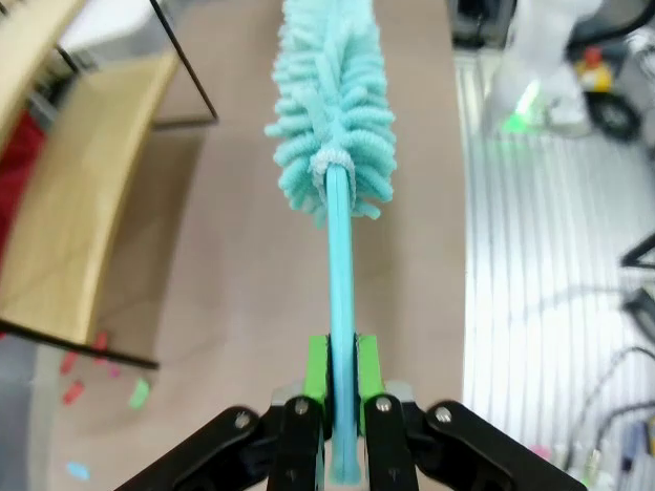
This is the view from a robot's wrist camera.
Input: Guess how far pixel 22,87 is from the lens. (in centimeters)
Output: approximately 22.3 centimeters
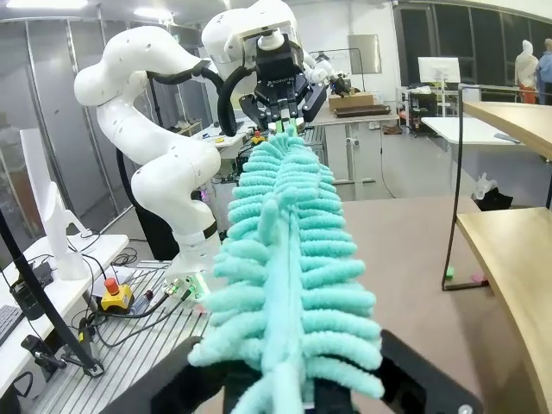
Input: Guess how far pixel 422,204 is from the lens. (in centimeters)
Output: approximately 81.6 centimeters
